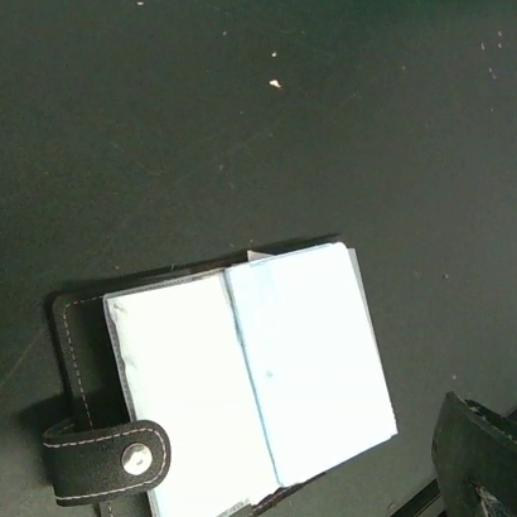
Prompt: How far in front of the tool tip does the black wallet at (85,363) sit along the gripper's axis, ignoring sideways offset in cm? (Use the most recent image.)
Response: 6.8 centimeters

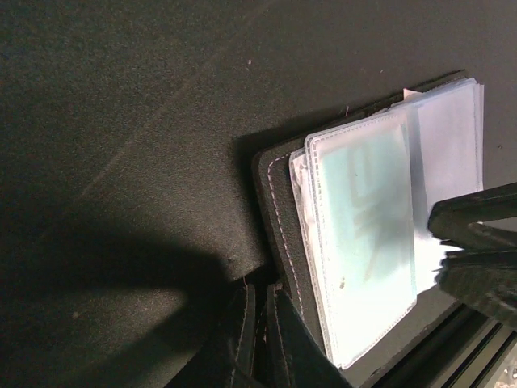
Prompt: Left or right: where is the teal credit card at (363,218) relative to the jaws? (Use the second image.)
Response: right

